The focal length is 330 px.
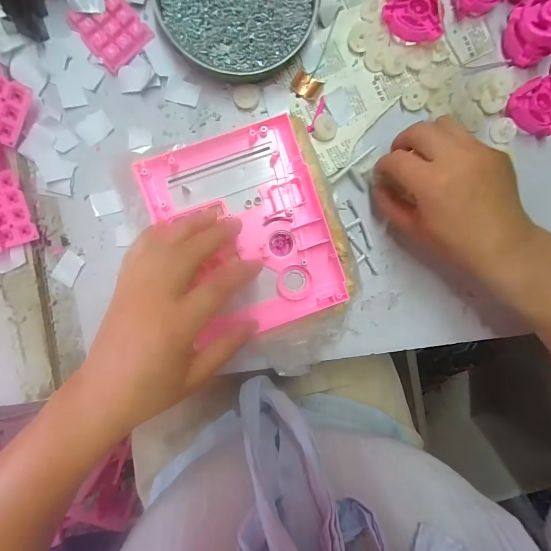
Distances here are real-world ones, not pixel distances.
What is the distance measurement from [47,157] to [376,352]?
1.163ft

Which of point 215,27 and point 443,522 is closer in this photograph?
point 443,522

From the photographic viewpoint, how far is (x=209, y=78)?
11.68 inches

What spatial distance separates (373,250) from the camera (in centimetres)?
32.1

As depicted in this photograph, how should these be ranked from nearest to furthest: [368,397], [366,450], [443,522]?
[443,522] < [366,450] < [368,397]

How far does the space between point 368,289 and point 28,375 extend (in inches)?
12.77

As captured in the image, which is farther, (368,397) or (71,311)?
(368,397)

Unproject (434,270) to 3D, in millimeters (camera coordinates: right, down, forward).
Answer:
(158, -5, 323)

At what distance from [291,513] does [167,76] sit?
0.354 meters

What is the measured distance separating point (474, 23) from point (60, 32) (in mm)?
379

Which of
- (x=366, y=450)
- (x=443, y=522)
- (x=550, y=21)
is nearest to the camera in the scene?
(x=443, y=522)

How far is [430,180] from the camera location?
0.236 m

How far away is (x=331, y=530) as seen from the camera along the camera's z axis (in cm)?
18.0

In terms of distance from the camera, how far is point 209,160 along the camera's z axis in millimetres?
275

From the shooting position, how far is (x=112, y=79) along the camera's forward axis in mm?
292

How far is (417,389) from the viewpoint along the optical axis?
60.2cm

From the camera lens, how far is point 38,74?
28.4 centimetres

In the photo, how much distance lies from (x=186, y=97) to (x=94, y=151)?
9.7cm

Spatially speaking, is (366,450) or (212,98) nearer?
(366,450)

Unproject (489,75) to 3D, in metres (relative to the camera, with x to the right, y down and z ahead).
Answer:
(0.207, -0.193, 0.316)

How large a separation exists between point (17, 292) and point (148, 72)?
227mm

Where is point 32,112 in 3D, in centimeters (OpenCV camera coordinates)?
(-21.0, -14.0, 28.1)

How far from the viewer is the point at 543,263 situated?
0.777ft
